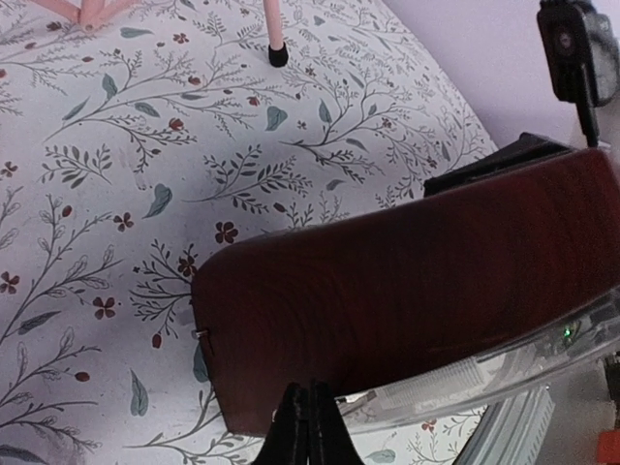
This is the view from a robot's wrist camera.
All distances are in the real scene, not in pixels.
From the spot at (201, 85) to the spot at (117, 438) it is 26.5 cm.
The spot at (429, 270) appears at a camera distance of 8.0 cm.
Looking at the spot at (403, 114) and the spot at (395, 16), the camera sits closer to the spot at (403, 114).
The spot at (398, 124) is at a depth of 37.7 cm.
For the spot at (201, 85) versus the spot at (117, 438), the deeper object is the spot at (201, 85).
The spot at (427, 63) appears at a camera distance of 52.5 cm.
